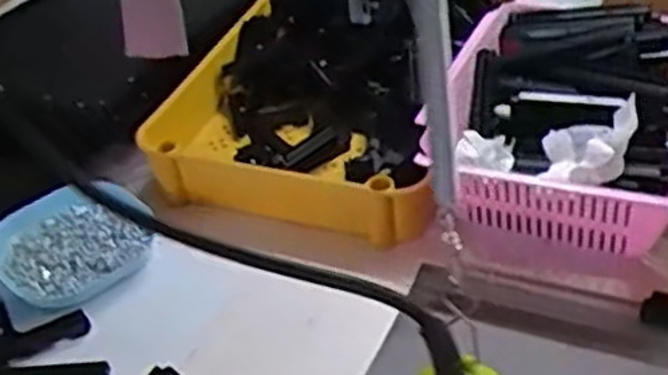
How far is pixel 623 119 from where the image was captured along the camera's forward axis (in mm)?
712

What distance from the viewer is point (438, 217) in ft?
2.419

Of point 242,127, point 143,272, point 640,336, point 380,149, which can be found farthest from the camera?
point 242,127

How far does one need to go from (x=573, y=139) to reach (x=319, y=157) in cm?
23.5

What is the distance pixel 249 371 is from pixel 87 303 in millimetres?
157

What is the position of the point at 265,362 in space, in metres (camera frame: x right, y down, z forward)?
(-0.050, 0.128, 0.662)

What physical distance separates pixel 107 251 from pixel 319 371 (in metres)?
0.235

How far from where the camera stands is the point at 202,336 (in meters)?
0.689

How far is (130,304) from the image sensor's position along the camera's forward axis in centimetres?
72.0

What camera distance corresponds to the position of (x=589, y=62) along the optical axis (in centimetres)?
80.6

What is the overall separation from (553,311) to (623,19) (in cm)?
28.5

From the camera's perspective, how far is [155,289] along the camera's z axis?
728 millimetres

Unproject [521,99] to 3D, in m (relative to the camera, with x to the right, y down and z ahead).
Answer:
(0.163, -0.076, 0.784)

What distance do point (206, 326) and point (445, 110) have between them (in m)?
0.459

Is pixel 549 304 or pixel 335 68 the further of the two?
pixel 335 68

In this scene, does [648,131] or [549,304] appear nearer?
[549,304]

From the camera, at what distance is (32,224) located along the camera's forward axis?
2.629 ft

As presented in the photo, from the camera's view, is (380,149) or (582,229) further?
(380,149)

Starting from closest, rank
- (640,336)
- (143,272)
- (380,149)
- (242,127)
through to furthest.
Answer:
1. (640,336)
2. (143,272)
3. (380,149)
4. (242,127)

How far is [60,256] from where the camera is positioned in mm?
773

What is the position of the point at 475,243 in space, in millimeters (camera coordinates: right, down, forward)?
(120, 47, 762)

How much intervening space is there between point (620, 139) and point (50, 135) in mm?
543

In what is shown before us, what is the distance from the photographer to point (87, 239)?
790 mm
